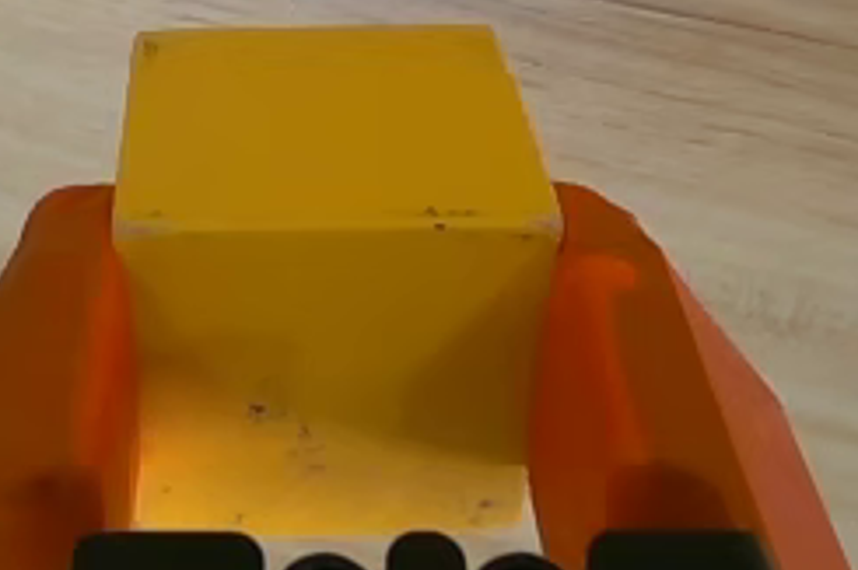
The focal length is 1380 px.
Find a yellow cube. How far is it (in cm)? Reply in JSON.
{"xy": [334, 208], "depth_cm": 12.8}
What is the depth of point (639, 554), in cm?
8.1
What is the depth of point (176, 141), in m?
0.138
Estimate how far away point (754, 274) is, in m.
0.243
